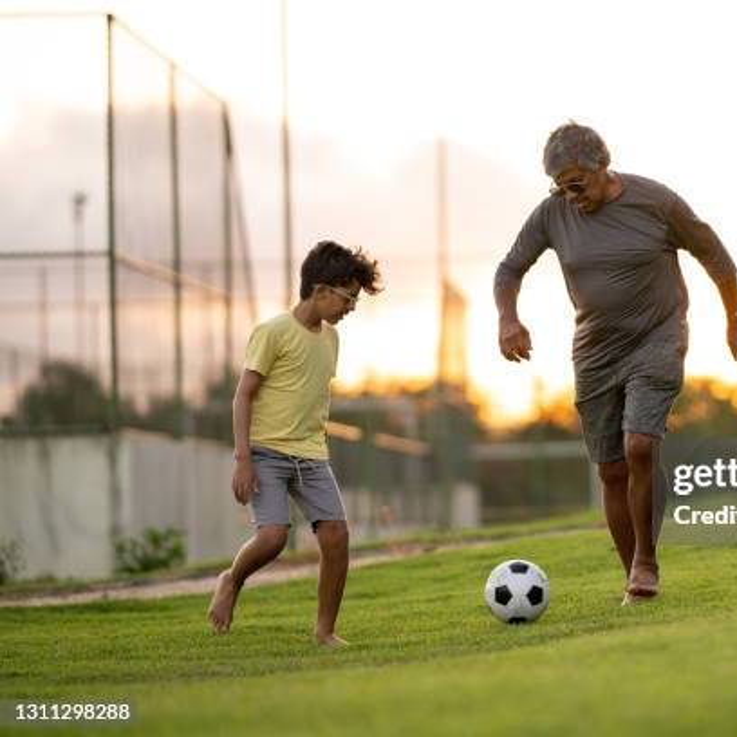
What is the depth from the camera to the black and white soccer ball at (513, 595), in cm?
1782.8
